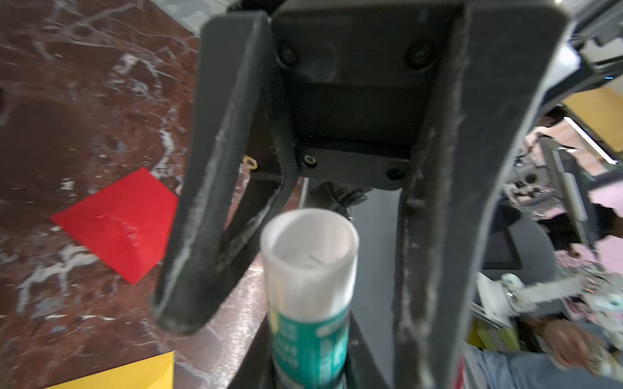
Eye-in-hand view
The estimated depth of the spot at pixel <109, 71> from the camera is 13.6 in.
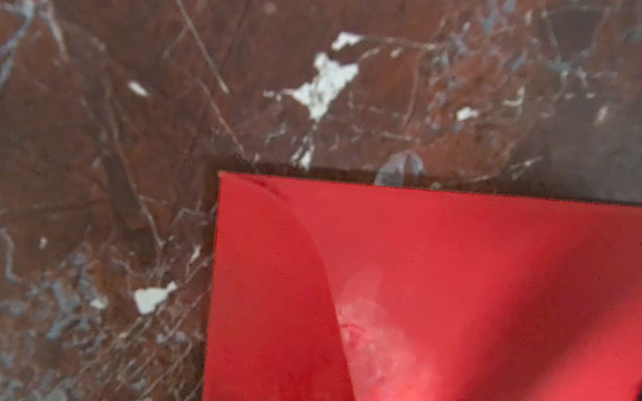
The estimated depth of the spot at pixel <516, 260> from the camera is 4.0 in.
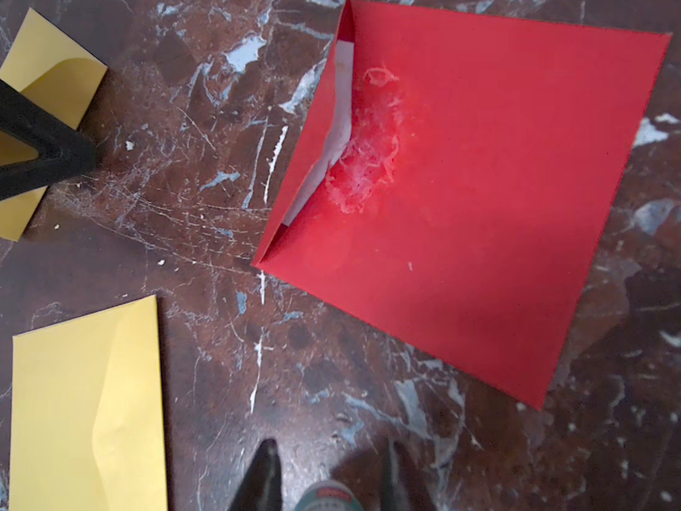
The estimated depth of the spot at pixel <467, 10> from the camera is 5.7 in.
